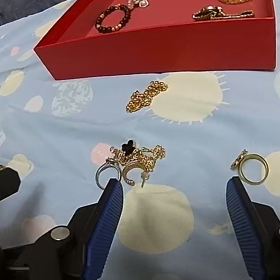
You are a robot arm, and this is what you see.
(1) How much distance separates the camera from the red tray at column 155, row 52 in centimeters? Roughly is fine. Just the number.
Solution: 21
(2) depth from camera for the spot at column 208, row 65
In centimeters, please. Roughly is fine. Just the number.
Solution: 21
(3) The spot at column 171, row 160 or the spot at column 35, row 138, farther from camera?
Solution: spot at column 35, row 138
(4) Which has the larger depth value, the spot at column 167, row 242 or the spot at column 69, row 199?
Solution: spot at column 69, row 199
(5) Now determine: the spot at column 119, row 128 or the spot at column 216, row 227, which is farther from the camera?
Solution: spot at column 119, row 128
(6) how far away is the red tray at column 155, row 52 from the spot at column 119, row 128
In centimeters, please. Roughly is fine. Just the number.
Solution: 7
